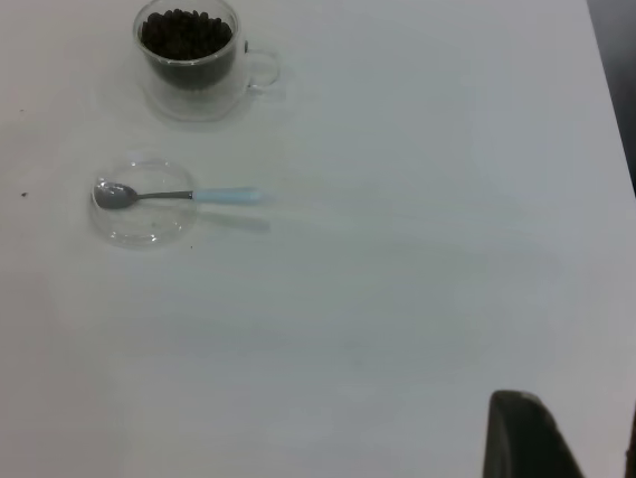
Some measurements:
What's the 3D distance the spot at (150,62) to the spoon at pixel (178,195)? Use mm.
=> Straight line: 110 mm.
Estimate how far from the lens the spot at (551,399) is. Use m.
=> It's about 0.484 m away.
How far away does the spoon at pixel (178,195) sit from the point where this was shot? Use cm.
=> The spoon at pixel (178,195) sits about 56.7 cm away.
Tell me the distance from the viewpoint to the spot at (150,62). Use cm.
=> It's roughly 56.2 cm from the lens.
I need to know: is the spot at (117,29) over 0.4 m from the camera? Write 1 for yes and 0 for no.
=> 1
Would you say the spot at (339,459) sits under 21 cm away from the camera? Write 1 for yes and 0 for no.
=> 0
